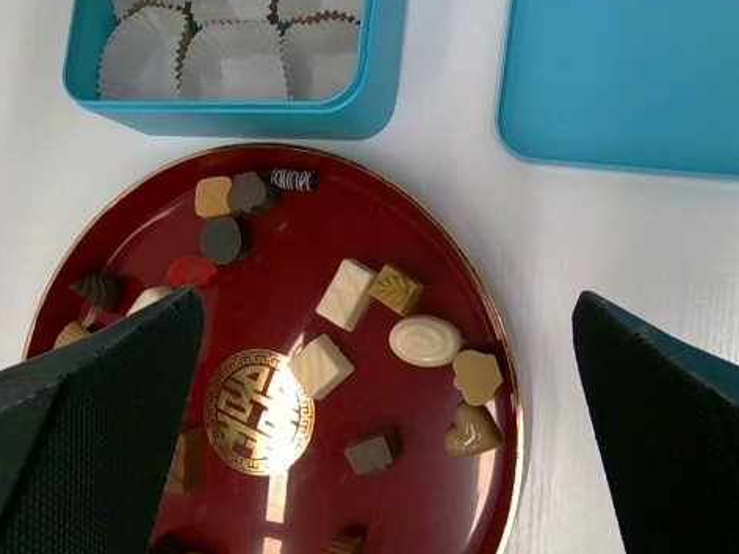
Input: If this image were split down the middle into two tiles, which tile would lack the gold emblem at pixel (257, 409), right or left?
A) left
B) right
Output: B
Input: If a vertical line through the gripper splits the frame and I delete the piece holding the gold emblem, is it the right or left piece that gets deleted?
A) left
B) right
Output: A
